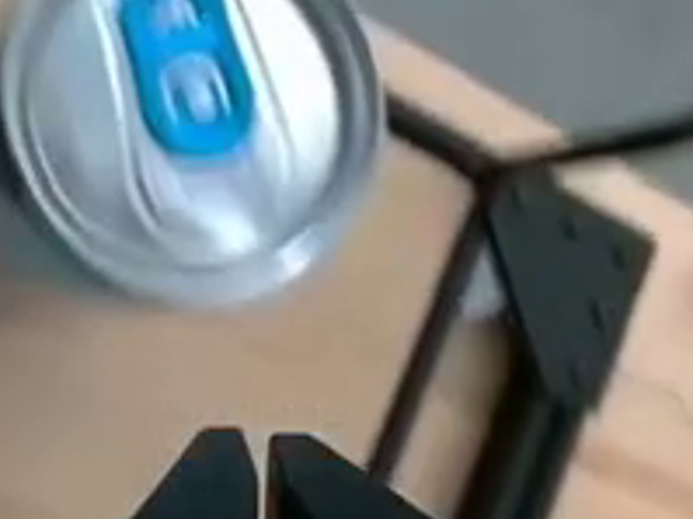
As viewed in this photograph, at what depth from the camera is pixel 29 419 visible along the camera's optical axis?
26.3 centimetres

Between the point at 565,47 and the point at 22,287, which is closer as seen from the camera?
the point at 22,287

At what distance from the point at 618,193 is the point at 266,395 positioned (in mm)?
156

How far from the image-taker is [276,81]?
0.150 m

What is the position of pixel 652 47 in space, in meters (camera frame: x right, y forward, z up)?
(0.366, 1.464, 0.259)

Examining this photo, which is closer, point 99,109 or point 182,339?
point 99,109

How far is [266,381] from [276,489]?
0.200 m

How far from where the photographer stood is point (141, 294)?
0.463 ft

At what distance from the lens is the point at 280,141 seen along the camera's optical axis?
15.0 cm

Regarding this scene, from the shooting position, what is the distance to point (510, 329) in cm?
36.4

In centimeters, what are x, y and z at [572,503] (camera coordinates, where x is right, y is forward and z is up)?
(7.2, 38.0, -7.9)

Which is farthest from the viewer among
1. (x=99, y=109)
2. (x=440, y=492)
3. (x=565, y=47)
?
(x=565, y=47)

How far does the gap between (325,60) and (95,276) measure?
0.043m

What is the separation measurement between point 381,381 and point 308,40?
167mm

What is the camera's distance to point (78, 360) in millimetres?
269

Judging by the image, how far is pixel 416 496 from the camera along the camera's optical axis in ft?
1.151

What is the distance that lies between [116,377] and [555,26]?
1204 mm

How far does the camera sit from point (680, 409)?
15.90 inches

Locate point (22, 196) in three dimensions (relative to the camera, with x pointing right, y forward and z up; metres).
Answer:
(-0.041, 0.137, 0.008)

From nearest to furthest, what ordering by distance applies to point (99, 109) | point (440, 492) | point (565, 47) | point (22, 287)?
point (99, 109) → point (22, 287) → point (440, 492) → point (565, 47)

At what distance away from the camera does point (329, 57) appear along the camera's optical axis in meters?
0.154

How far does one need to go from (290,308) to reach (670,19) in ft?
4.226

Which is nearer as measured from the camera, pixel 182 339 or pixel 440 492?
pixel 182 339
